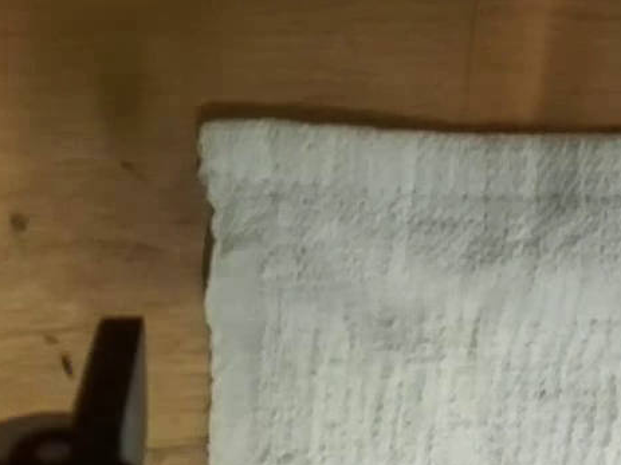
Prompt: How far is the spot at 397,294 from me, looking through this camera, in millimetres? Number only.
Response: 223

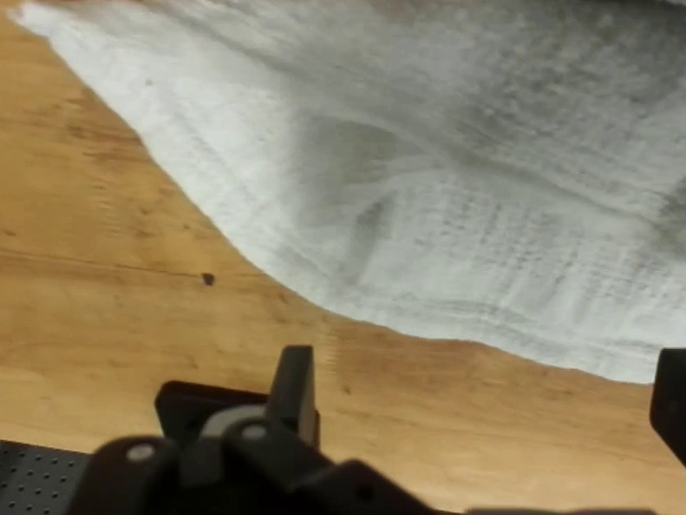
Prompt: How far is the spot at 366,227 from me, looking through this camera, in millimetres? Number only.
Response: 211

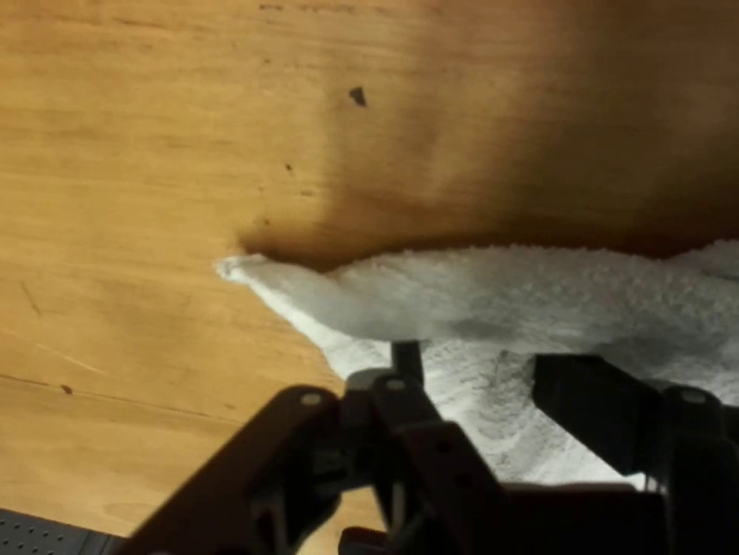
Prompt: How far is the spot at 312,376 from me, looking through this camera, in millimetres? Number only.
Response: 203

